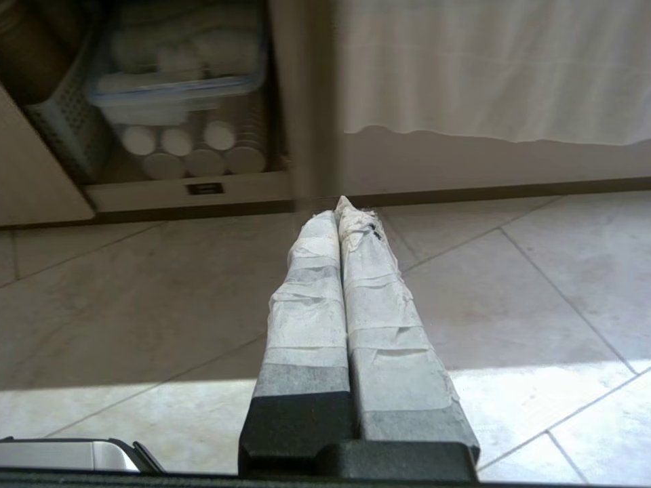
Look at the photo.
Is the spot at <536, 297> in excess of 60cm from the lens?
Yes

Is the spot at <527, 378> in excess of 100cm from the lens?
No

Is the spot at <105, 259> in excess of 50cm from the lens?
Yes

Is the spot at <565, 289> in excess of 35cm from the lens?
Yes

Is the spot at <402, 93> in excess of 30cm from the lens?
Yes

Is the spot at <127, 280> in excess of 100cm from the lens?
No

